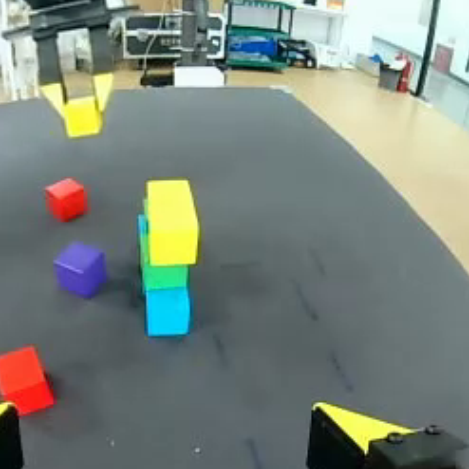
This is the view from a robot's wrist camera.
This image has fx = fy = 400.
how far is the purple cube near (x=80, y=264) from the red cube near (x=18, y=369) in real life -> 10.4 centimeters.
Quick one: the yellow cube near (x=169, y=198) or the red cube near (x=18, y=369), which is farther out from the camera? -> The yellow cube.
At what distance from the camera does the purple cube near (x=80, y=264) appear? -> 31.1 centimeters.
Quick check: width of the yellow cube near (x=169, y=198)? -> 3.0 centimeters.
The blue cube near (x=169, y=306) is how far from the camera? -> 28.6 centimeters.
